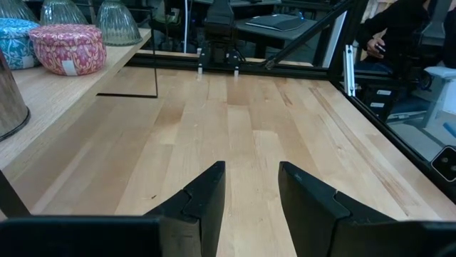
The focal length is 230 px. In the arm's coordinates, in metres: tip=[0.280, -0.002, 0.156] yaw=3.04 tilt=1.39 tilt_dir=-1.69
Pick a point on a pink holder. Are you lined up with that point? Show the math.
Pink holder: at (70, 48)
Where the gripper would land, going straight down: below the picture
Error right in the picture ≈ -0.167 m
Error up in the picture ≈ 0.144 m
Picture right, in the arm's axes = (cos(yaw), sin(yaw)) = (cos(3.04), sin(3.04)) = (-0.995, 0.101)
Picture up, in the arm's axes = (-sin(yaw), cos(yaw)) = (-0.101, -0.995)
Move = error right * picture right + error up * picture up = -0.167 * (-0.995, 0.101) + 0.144 * (-0.101, -0.995) = (0.152, -0.160) m
Target = tip + move = (0.280, -0.002) + (0.152, -0.160) = (0.432, -0.162) m
Length of the move = sqrt(0.152^2 + (-0.160)^2) = 0.221 m
Lined up (within 0.02 m)? 0.221 >= 0.02, so no
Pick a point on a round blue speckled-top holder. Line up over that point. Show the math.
Round blue speckled-top holder: at (16, 45)
Where the gripper would land, going straight down: below the picture
Error right in the picture ≈ -0.221 m
Error up in the picture ≈ 0.149 m
Picture right, in the arm's axes = (cos(yaw), sin(yaw)) = (cos(3.04), sin(3.04)) = (-0.995, 0.101)
Picture up, in the arm's axes = (-sin(yaw), cos(yaw)) = (-0.101, -0.995)
Move = error right * picture right + error up * picture up = -0.221 * (-0.995, 0.101) + 0.149 * (-0.101, -0.995) = (0.205, -0.171) m
Target = tip + move = (0.280, -0.002) + (0.205, -0.171) = (0.485, -0.173) m
Length of the move = sqrt(0.205^2 + (-0.171)^2) = 0.267 m
Lined up to begin with (within 0.02 m)? 0.267 >= 0.02, so no
